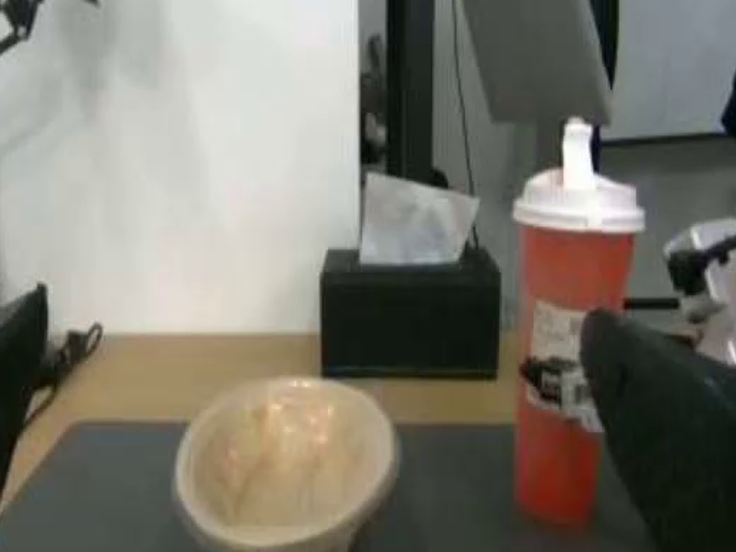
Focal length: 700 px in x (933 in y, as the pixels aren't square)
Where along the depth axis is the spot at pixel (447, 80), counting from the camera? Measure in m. ~3.127m
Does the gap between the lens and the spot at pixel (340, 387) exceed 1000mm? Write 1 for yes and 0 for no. 0
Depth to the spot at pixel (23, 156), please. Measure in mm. ~936mm
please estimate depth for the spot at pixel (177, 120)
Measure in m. ~0.932m
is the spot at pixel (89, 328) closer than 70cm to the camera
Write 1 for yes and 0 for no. 0
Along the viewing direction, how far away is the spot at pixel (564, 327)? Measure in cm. ~51.0cm
